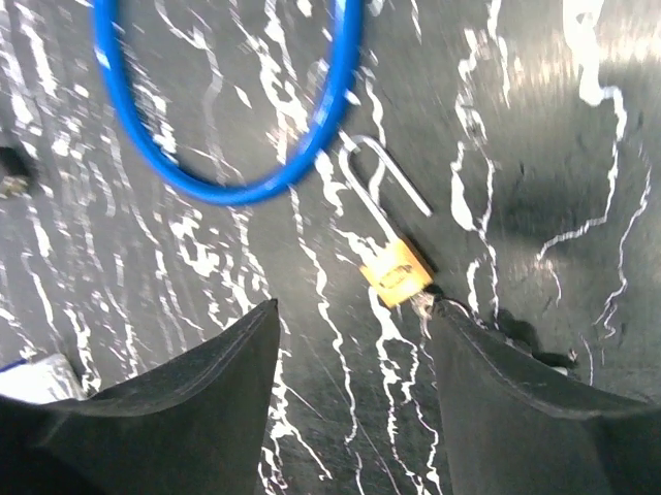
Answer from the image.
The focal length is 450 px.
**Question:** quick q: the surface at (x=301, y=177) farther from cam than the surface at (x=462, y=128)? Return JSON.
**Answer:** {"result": true}

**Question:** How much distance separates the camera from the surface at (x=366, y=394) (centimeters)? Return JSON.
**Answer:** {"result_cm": 27.0}

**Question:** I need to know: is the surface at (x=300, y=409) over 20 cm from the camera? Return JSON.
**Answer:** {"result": true}

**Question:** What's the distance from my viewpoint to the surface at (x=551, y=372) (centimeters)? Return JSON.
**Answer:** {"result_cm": 8.2}

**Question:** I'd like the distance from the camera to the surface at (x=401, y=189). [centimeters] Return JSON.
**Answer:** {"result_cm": 21.9}

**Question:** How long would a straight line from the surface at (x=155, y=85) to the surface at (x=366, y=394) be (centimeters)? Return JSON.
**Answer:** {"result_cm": 23.0}

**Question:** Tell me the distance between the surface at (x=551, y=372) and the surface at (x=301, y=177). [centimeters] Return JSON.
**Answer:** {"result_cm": 18.5}

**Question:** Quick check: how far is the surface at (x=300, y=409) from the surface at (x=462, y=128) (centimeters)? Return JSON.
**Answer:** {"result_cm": 21.1}

